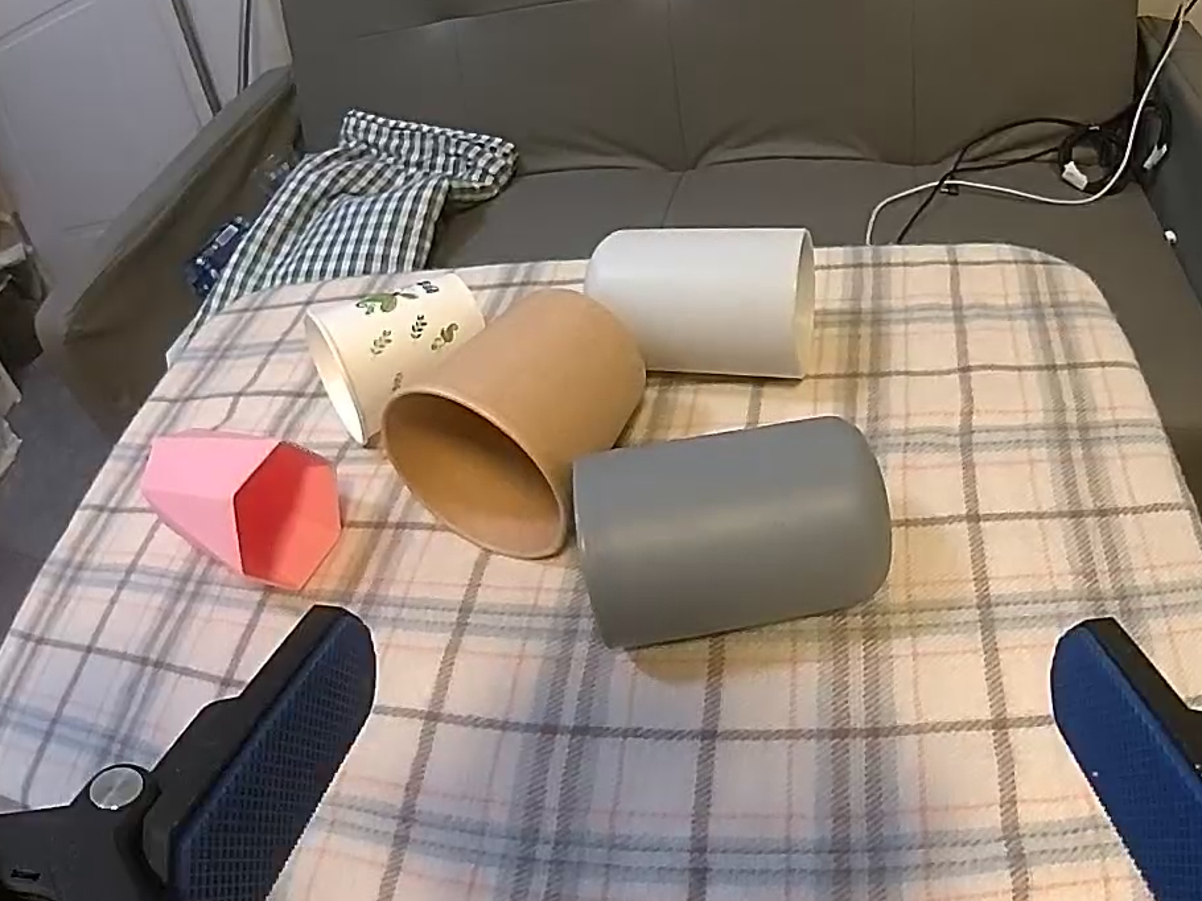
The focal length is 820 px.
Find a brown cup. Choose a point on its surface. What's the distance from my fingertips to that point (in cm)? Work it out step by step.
Where the fingertips would meet: at (722, 606), depth ≈ 12.9 cm
Brown cup: at (567, 373), depth ≈ 31.4 cm
Ahead = object depth - fingertip depth = 31.4 - 12.9 = 18.5 cm
Right of the fingertips ≈ -5.9 cm
Down from the fingertips ≈ -4.0 cm
Straight-line distance = sqrt(ahead^2 + right^2 + down^2) = sqrt(18.5^2 + (-5.9)^2 + (-4.0)^2) = 19.8 cm
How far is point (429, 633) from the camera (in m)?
0.303
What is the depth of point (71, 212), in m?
1.422
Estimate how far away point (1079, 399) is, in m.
0.363
